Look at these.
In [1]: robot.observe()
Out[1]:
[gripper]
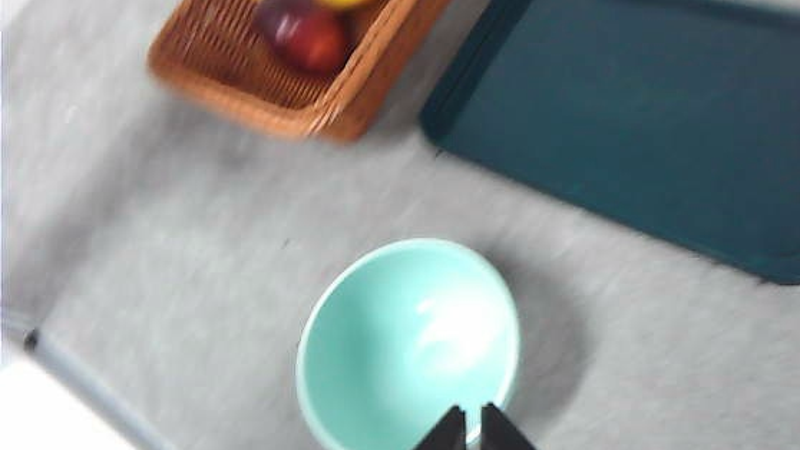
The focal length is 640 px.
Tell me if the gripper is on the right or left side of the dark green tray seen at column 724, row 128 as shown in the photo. left
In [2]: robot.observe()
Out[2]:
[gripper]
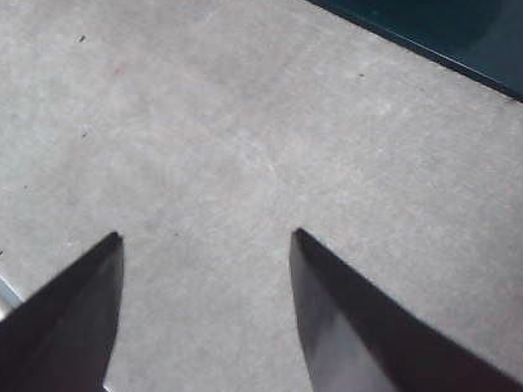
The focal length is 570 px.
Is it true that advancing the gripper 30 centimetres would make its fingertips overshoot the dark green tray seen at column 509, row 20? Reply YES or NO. YES
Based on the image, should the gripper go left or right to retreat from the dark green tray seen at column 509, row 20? left
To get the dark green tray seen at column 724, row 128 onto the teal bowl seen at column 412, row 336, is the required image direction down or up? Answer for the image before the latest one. down
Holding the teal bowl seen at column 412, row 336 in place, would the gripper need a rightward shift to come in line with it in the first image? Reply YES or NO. NO
